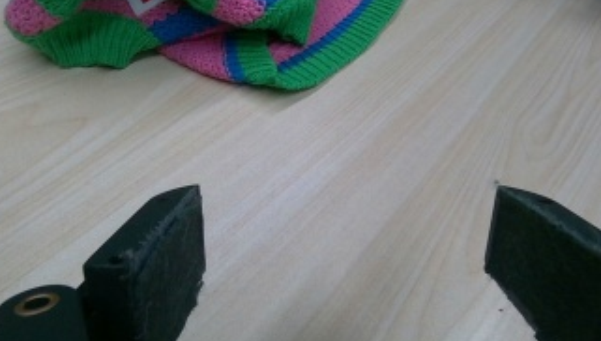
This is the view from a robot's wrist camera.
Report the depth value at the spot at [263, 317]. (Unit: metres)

0.140 metres.

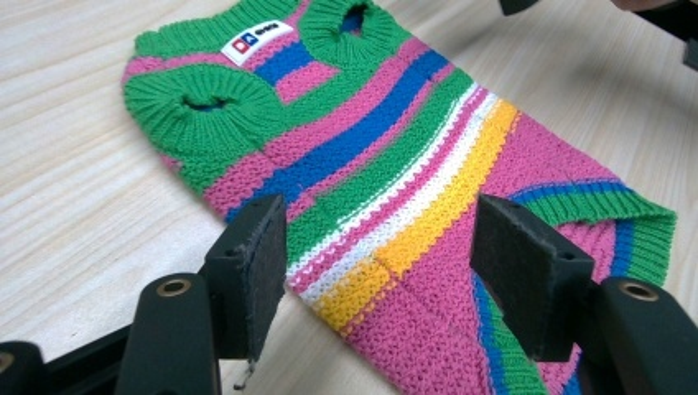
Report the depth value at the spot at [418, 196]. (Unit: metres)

0.165 metres.

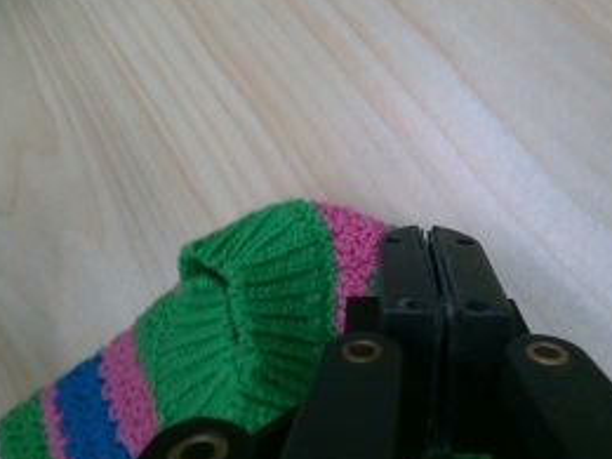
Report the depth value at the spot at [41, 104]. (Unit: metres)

0.185 metres.

